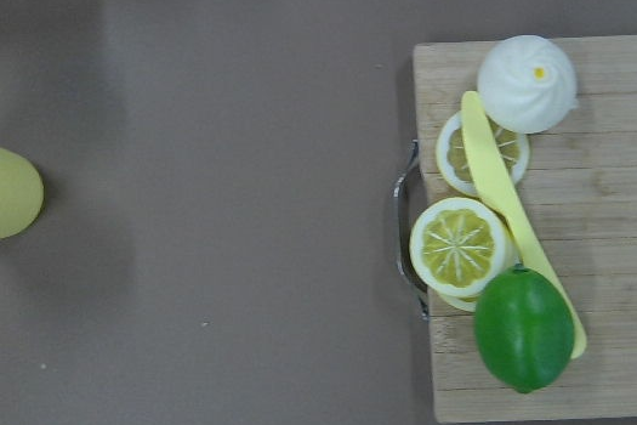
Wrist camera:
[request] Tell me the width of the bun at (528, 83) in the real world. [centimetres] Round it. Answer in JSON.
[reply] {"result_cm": 6}
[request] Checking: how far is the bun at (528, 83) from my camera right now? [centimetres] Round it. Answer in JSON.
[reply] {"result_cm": 31}
